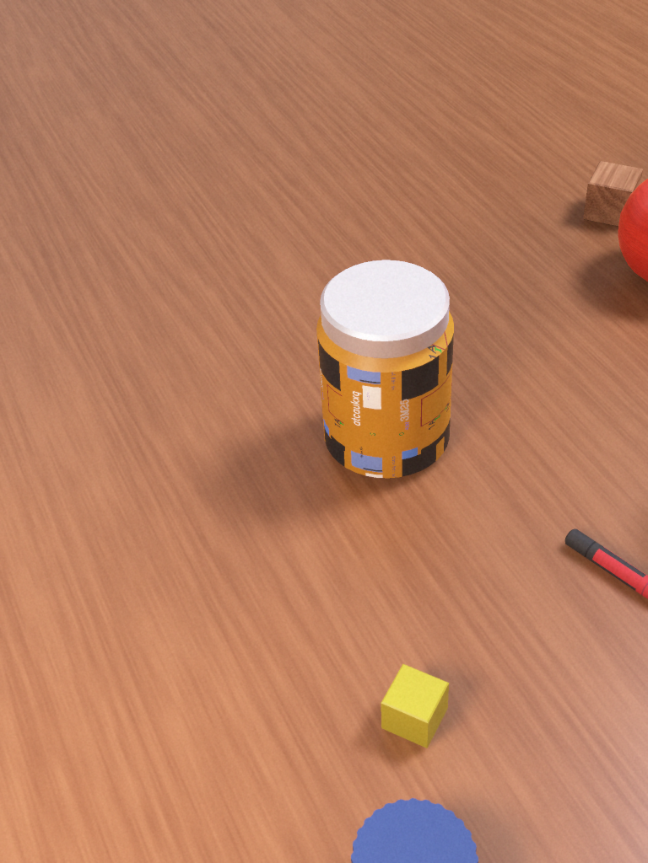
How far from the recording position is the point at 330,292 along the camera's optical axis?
1.885 ft

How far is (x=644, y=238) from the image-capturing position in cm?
69.1

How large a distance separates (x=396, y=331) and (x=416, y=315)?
0.016m

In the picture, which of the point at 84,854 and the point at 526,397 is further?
the point at 526,397

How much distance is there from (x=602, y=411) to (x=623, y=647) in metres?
0.164

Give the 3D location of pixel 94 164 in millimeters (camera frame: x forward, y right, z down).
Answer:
(874, -179, -209)

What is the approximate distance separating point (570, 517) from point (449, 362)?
4.17 inches

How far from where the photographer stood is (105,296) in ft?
2.471

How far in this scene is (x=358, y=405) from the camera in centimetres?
58.0

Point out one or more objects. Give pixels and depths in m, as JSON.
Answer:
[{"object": "jar", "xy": [386, 367], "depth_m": 0.559}, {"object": "block", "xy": [414, 705], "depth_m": 0.493}]

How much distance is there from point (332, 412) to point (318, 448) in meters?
0.046

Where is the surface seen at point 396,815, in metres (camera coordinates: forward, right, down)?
(0.448, 0.029, 0.154)

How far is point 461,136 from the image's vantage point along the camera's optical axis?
34.51 inches

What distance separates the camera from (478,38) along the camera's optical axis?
3.258 feet

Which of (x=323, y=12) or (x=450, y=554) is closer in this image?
(x=450, y=554)

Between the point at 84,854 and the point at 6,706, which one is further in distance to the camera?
the point at 6,706

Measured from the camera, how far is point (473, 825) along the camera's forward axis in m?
0.477

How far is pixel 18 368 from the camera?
0.704m
